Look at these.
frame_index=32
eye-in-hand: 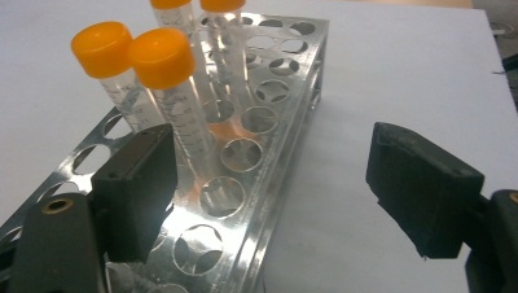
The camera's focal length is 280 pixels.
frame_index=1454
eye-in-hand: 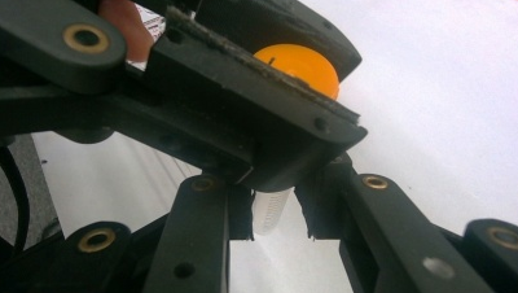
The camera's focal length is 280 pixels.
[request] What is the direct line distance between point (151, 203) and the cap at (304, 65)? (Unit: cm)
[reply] Close to 16.7 cm.
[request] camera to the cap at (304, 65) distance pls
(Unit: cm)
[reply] Roughly 5.5 cm.
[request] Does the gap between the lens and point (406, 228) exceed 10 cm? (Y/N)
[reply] N
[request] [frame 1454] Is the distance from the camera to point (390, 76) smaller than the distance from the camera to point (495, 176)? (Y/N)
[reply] N
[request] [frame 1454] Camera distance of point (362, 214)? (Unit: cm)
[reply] Somewhere near 7.8 cm.
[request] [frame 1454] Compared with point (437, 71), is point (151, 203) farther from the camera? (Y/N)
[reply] N
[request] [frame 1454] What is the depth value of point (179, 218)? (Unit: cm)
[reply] The depth is 7.2 cm.
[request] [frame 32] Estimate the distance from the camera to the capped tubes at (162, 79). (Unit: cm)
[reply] It's about 9.9 cm away.
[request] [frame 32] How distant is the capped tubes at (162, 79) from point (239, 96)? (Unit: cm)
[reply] It comes to 6.3 cm.
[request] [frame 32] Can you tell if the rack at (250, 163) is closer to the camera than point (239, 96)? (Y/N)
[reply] Y
